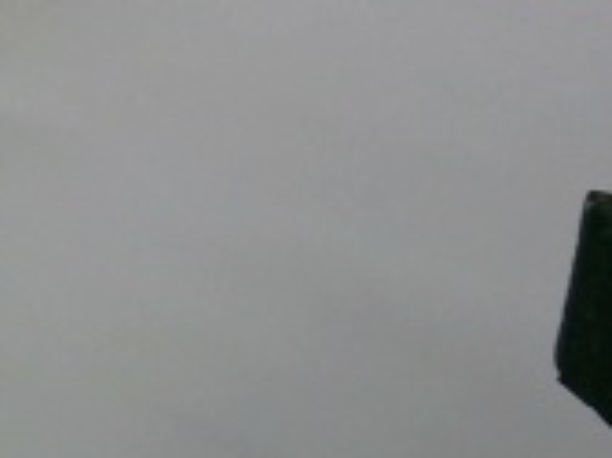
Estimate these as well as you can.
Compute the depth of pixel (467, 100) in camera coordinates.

roughly 0.342 meters

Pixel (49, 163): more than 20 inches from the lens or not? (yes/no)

no

